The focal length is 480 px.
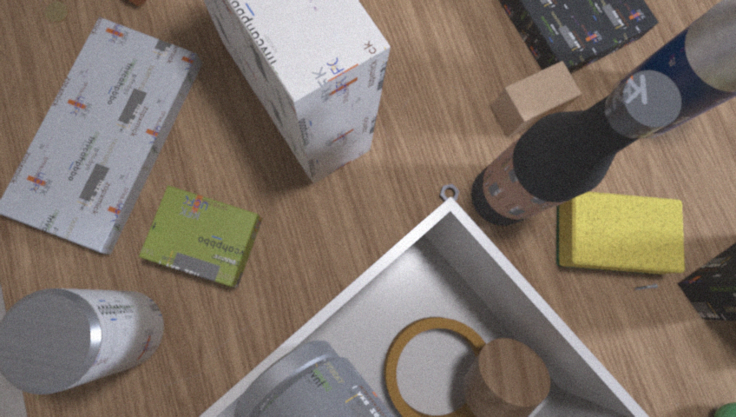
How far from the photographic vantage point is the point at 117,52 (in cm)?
45.2

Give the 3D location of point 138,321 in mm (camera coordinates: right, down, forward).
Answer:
(-177, 88, 375)

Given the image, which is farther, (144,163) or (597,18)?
(597,18)

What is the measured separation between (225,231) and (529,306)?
254 millimetres

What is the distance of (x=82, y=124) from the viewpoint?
43.7 cm

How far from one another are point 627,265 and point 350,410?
285 millimetres

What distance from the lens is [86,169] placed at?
1.411ft

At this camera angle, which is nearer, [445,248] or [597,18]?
[445,248]

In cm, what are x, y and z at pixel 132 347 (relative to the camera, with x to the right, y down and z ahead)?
(-17.7, 10.4, 36.4)

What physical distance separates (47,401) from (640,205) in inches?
21.49

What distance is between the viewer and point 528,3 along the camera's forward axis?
0.47 metres

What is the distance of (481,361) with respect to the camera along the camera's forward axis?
0.37 metres

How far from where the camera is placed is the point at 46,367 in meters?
0.30

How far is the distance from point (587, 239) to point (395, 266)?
171mm

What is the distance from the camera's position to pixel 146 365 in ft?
1.39

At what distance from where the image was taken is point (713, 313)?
0.44m

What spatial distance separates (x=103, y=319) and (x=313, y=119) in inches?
7.59

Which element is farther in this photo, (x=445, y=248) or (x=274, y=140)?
(x=274, y=140)

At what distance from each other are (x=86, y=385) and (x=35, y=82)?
28.7 cm

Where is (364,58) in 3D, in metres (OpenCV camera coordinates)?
(-0.002, -0.084, 0.273)

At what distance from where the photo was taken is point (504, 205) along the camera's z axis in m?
0.40
